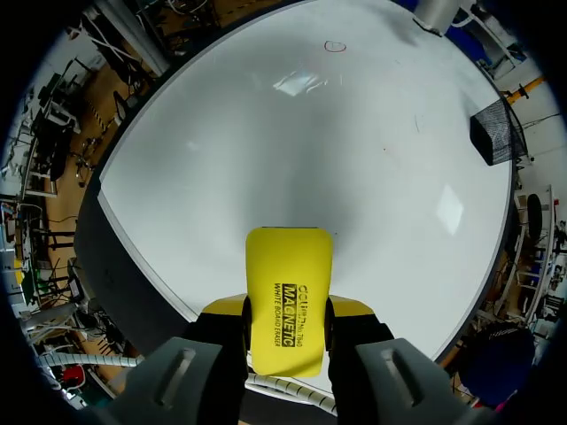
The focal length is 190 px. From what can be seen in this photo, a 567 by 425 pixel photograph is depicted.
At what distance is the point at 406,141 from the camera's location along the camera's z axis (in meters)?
0.17

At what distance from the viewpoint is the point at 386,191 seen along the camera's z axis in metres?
0.17

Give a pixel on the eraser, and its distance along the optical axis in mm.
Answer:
(289,297), 91 mm

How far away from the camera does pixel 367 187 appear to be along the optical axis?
16.8 centimetres

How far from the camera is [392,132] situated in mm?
170

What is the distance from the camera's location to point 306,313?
90 mm

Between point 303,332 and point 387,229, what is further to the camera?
point 387,229

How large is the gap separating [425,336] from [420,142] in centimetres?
25.4

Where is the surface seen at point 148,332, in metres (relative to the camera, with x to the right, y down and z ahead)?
(-0.194, 0.160, 0.166)

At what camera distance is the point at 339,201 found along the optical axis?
0.17 metres

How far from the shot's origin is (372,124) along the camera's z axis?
0.17 meters

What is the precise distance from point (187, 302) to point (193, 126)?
7.65 inches

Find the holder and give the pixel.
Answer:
[495, 131]

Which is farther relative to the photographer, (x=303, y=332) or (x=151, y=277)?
(x=151, y=277)

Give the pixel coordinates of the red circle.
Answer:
[334, 46]

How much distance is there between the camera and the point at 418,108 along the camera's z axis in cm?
17.1

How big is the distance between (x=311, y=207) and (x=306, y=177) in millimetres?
28

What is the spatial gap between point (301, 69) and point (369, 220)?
0.19 metres

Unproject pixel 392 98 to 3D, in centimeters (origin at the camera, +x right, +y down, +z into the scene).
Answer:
(12.9, -14.7, 17.2)
